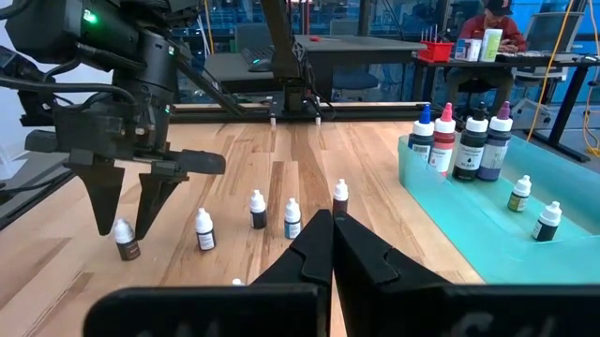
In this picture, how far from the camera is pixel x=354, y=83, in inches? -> 104.2 inches
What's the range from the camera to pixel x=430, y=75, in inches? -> 102.0 inches
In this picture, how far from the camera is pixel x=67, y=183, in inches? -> 18.2 inches
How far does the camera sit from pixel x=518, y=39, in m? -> 2.267 metres
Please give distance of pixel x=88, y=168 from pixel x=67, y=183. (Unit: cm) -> 24.0 centimetres
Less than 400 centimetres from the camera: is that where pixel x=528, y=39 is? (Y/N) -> Y
